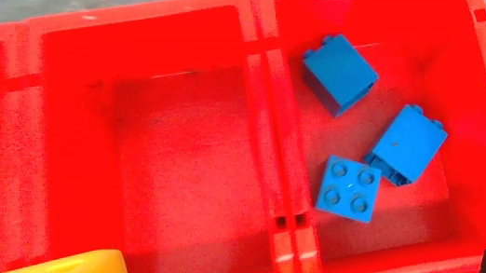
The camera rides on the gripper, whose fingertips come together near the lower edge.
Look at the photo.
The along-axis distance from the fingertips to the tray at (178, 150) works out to 0.152 metres.
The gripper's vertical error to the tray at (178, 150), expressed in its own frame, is 0.049 metres down.
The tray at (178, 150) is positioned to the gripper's left.
